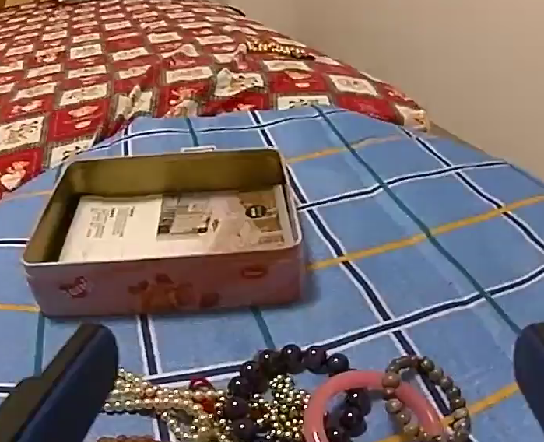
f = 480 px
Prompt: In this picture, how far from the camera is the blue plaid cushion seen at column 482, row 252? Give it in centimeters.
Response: 35.0 cm

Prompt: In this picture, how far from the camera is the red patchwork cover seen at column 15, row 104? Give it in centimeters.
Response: 66.9 cm

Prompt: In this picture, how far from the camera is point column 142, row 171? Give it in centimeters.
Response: 42.5 cm

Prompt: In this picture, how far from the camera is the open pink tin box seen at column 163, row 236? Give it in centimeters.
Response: 39.2 cm

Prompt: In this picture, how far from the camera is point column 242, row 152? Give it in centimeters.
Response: 42.2 cm

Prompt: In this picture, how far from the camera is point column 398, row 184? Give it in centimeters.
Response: 43.5 cm

